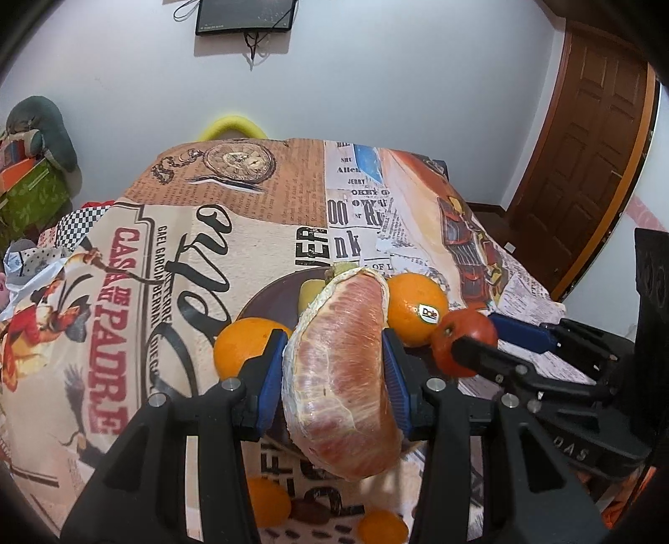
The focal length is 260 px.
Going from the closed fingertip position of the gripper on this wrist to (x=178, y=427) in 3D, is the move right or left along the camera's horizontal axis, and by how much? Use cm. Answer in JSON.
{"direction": "left", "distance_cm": 5.0}

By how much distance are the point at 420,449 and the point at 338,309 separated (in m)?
0.144

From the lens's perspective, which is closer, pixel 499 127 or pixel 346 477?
pixel 346 477

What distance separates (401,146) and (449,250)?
1.178 metres

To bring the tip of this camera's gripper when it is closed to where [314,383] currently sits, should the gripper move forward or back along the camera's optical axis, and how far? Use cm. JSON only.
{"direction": "back", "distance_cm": 4.0}

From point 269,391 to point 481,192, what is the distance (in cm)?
213.8

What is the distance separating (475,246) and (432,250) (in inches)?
3.60

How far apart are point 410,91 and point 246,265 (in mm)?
1315

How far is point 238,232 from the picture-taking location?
302mm

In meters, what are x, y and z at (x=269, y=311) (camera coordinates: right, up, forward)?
(-0.058, -0.037, 0.221)

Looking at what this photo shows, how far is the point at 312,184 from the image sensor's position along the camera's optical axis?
41.9cm

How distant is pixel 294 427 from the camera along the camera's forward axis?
0.277 feet

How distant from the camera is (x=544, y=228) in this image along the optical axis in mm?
1477

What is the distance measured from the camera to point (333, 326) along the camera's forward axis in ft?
0.351

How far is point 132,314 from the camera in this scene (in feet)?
0.627

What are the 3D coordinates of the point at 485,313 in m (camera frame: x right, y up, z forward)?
(0.182, -0.053, 0.272)

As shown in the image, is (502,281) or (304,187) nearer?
(502,281)

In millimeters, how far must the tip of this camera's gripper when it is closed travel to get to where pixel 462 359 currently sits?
78

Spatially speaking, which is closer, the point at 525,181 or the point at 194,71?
the point at 194,71

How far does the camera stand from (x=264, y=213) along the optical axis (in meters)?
0.345

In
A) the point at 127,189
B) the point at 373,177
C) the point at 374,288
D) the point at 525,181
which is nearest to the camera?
the point at 374,288

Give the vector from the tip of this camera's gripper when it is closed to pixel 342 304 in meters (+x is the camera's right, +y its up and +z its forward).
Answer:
(0.003, 0.019, -0.014)

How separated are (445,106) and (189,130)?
1.362 m

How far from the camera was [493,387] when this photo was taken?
203mm

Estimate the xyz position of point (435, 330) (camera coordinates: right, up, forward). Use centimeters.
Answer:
(7.1, -4.3, 16.8)

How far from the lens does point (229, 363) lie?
14.2 centimetres

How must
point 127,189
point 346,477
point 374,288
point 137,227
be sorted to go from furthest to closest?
point 127,189, point 137,227, point 374,288, point 346,477
